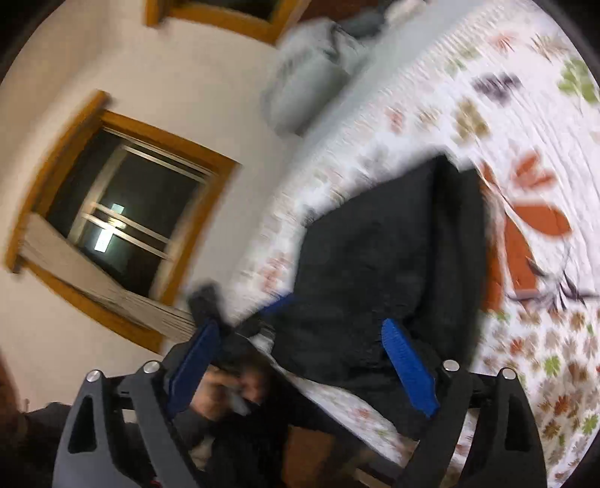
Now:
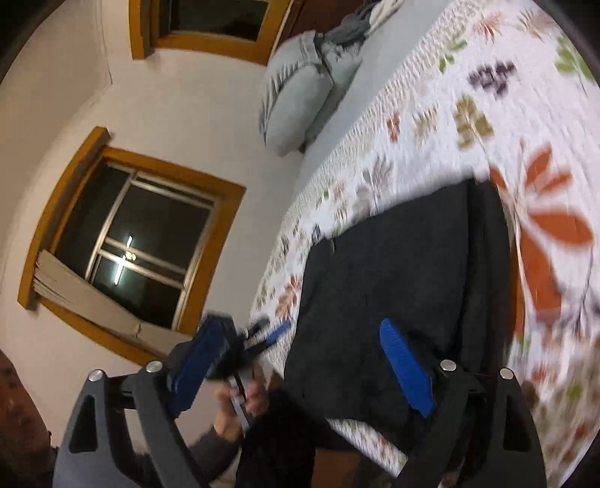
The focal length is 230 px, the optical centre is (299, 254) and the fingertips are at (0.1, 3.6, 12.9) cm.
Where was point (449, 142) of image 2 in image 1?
[447, 139]
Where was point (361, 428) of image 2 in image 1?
[345, 404]
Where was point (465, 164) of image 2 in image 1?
[459, 158]
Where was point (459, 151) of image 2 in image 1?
[456, 147]
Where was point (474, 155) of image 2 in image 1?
[470, 152]
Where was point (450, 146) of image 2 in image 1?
[448, 142]
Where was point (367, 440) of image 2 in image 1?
[351, 416]
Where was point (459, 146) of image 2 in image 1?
[457, 143]
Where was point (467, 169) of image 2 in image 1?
[460, 163]
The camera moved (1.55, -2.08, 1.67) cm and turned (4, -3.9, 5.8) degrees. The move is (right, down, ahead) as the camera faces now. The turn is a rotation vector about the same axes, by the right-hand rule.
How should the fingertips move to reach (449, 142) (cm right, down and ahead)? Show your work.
In image 1: (447, 139)
Lens distortion: too large to triangulate
Depth by eye ≈ 21.4 cm
Right of the camera ≈ 18.4 cm
Down from the camera ≈ -13.8 cm
From the fingertips = (right, down, depth) − fingertips = (18.4, -13.8, 21.4) − (0.1, 3.6, 12.9) = (18.3, -17.4, 8.5) cm
Between the fingers? no
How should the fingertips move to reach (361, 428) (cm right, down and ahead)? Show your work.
In image 1: (345, 404)
Lens distortion: too large to triangulate
Depth by eye ≈ 20.6 cm
Right of the camera ≈ 7.2 cm
Down from the camera ≈ 20.5 cm
From the fingertips = (right, down, depth) − fingertips = (7.2, 20.5, 20.6) − (0.1, 3.6, 12.9) = (7.1, 16.9, 7.7) cm
Between the fingers? no
